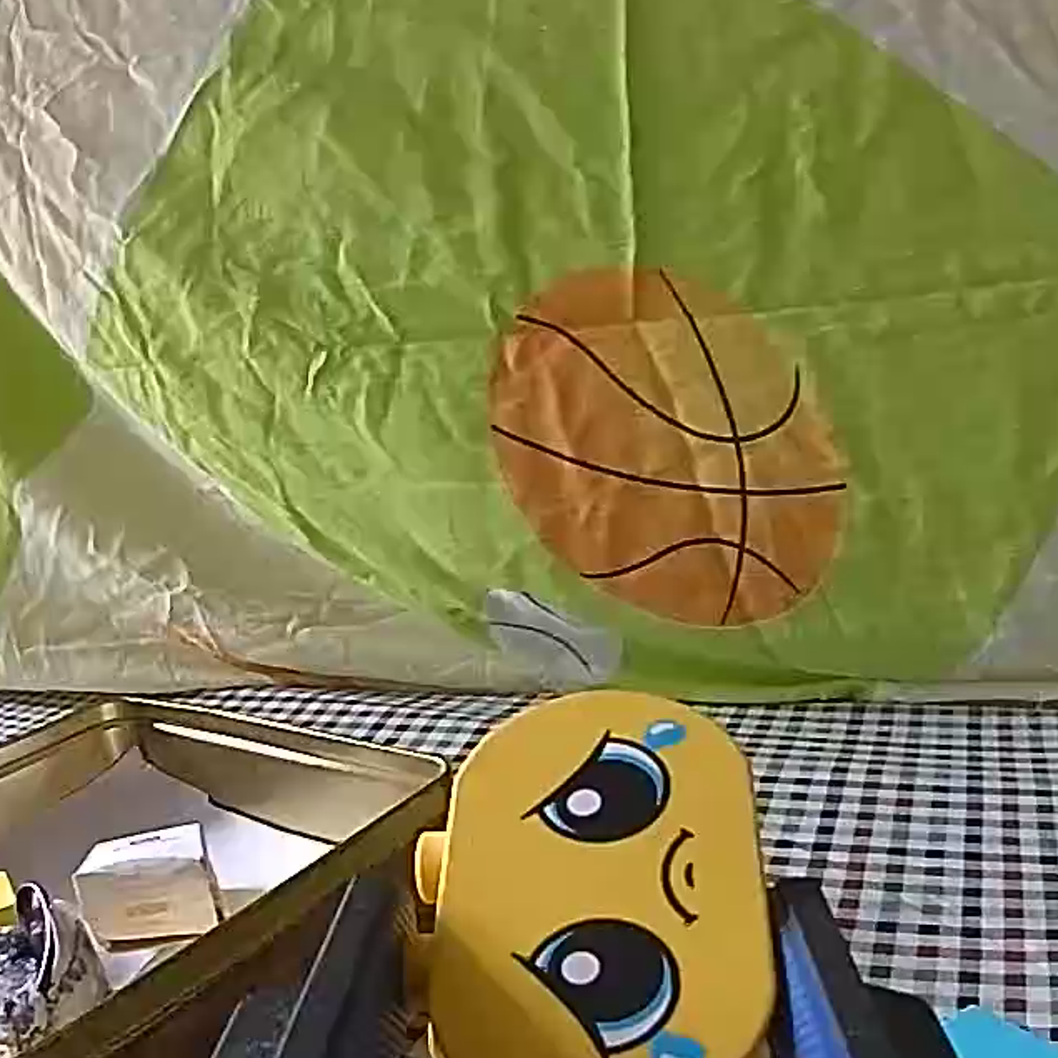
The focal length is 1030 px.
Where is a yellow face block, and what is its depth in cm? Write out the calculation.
Pixel: (598, 962)
Edge pixels: (437, 912), (767, 912)
Size in pixels = 767 - 437 = 330 px
Real size ≈ 3.7 cm
Depth = focal length × real size / size in pixels = 1030 × 3.7 / 330 = 11.5 cm
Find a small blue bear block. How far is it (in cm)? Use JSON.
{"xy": [997, 1045], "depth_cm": 20.2}
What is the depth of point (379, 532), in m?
0.49
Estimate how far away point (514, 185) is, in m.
0.41
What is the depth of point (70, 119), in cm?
44.2
